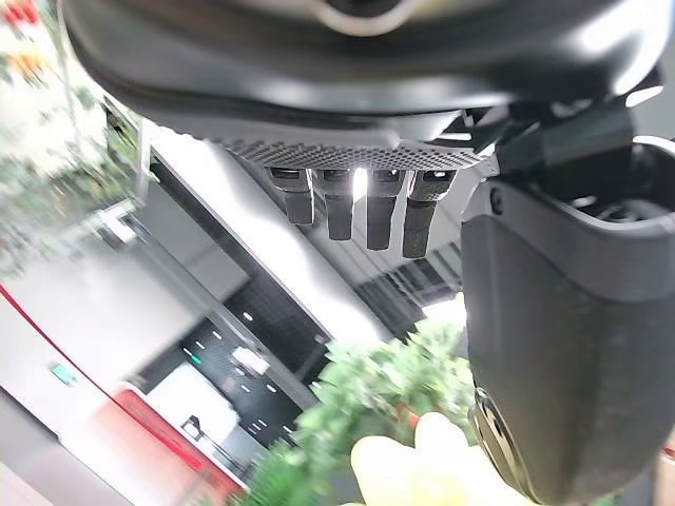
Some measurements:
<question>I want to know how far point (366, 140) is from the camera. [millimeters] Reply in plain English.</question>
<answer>Around 59 millimetres.</answer>
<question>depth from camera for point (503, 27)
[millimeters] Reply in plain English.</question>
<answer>Point (503, 27) sits about 43 millimetres away.</answer>
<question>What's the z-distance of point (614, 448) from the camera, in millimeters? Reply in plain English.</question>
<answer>68 millimetres.</answer>
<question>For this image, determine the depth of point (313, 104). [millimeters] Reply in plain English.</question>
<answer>It's roughly 52 millimetres from the lens.</answer>
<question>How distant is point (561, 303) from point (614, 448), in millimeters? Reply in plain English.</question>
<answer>Straight line: 36 millimetres.</answer>
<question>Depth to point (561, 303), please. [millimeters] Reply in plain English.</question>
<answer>Roughly 60 millimetres.</answer>
